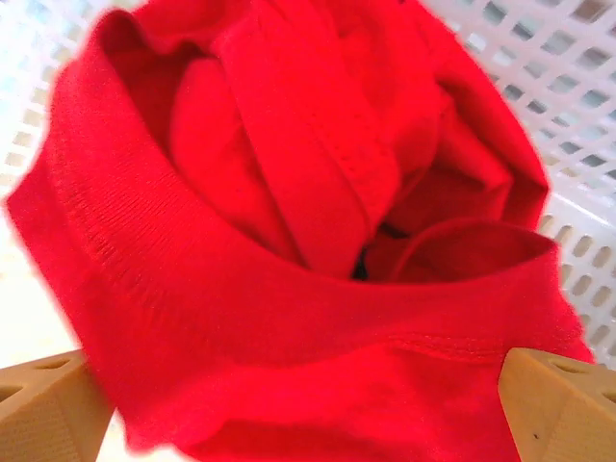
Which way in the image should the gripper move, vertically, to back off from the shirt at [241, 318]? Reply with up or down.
down

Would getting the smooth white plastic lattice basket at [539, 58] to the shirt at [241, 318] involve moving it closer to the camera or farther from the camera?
closer

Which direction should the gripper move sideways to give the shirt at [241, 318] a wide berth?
right

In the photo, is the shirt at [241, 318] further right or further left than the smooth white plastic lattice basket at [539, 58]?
left

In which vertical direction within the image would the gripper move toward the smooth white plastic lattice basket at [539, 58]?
up

